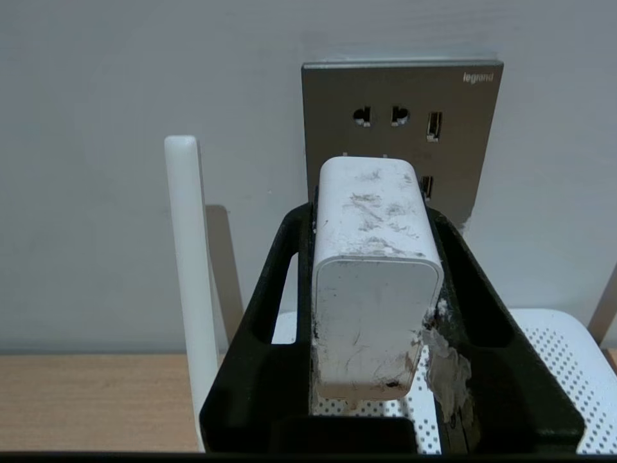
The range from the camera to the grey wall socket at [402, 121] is 182 millimeters.
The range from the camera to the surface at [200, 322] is 184 millimeters.
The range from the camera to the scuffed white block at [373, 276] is 86 millimeters.
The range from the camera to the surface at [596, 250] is 229 millimeters.
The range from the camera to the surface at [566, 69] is 174 millimeters.
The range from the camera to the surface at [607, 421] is 203 millimeters.
